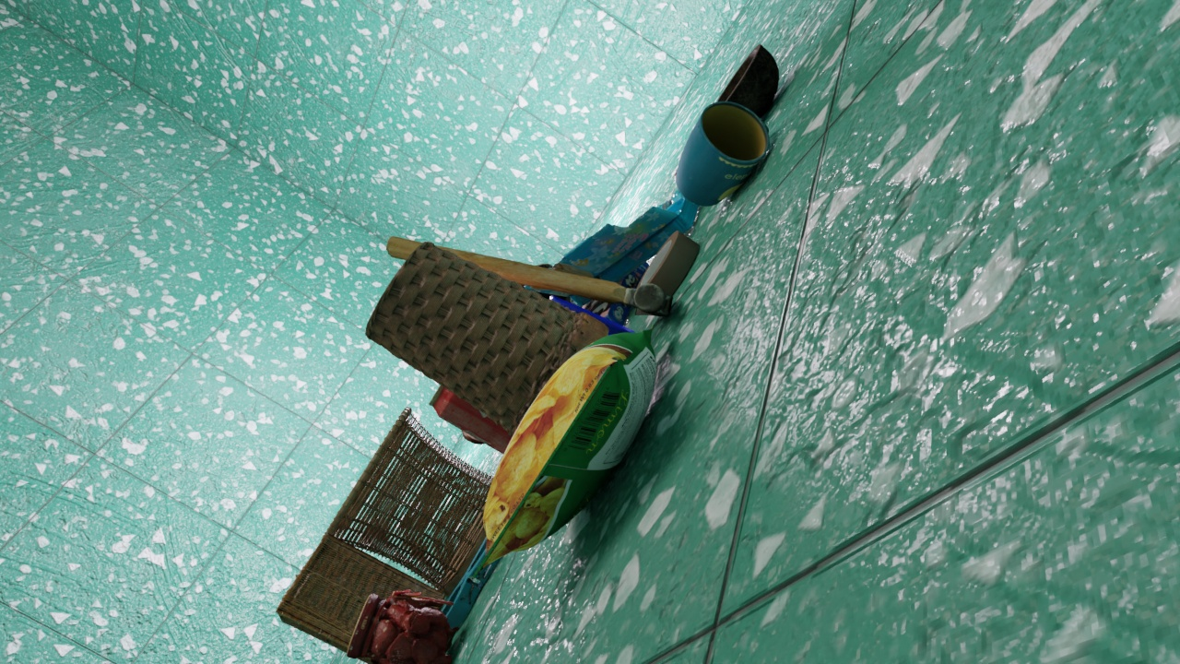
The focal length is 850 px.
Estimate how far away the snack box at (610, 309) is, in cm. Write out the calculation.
Edge pixels: (584, 308), (648, 264)
Real size ≈ 11.3 cm
Apparent size = √((648 - 584)² + (308 - 264)²) = 78 px
Distance from the camera = focal length × real size / apparent size = 850 × 11.3 / 78 = 123.1 cm
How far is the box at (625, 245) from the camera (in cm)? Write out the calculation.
Edge pixels: (554, 267), (698, 207)
Real size ≈ 21.5 cm
Apparent size = √((698 - 554)² + (267 - 207)²) = 156 px
Distance from the camera = focal length × real size / apparent size = 850 × 21.5 / 156 = 117.1 cm
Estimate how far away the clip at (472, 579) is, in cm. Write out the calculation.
Edge pixels: (486, 542), (444, 613)
Real size ≈ 10.1 cm
Apparent size = √((486 - 444)² + (613 - 542)²) = 82 px
Distance from the camera = focal length × real size / apparent size = 850 × 10.1 / 82 = 104.7 cm
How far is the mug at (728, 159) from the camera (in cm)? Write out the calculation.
Edge pixels: (748, 109), (693, 203)
Real size ≈ 12.6 cm
Apparent size = √((748 - 693)² + (203 - 109)²) = 109 px
Distance from the camera = focal length × real size / apparent size = 850 × 12.6 / 109 = 98.3 cm
